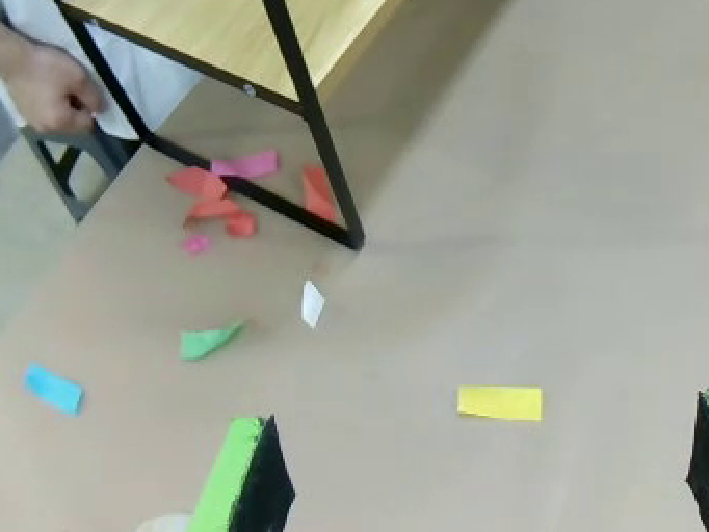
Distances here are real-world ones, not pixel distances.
distance from pixel (30, 52) to pixel (138, 129) is roughly 19.4 centimetres
The distance separating pixel (375, 518) and pixel (240, 40) is roughly 28.2 centimetres.
Checking pixel (435, 431) against pixel (138, 129), the farther from the camera turns out to be pixel (138, 129).
The 3D distance between pixel (373, 316) and pixel (435, 431) comes to 8.5 centimetres.
As for pixel (373, 316) and pixel (240, 40), the farther away is pixel (373, 316).
Pixel (30, 52) lies at roughly 65.6 centimetres from the camera.
The distance between the lens and pixel (375, 518) is 43.1 centimetres.
